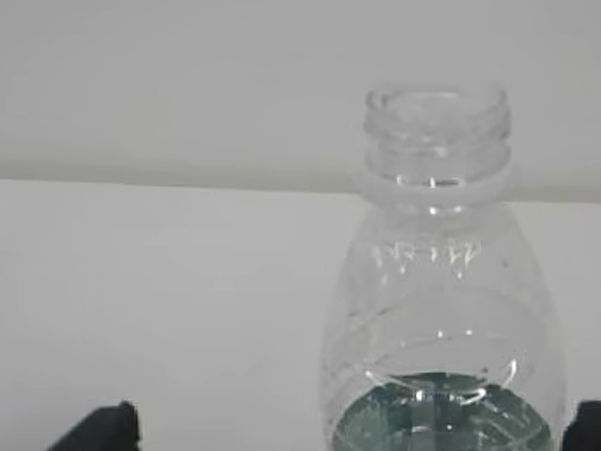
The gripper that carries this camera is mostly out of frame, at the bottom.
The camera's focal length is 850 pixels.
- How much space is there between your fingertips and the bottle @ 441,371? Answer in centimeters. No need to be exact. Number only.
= 7
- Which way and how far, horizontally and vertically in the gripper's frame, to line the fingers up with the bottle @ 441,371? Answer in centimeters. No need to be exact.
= 2 to the right and 3 down
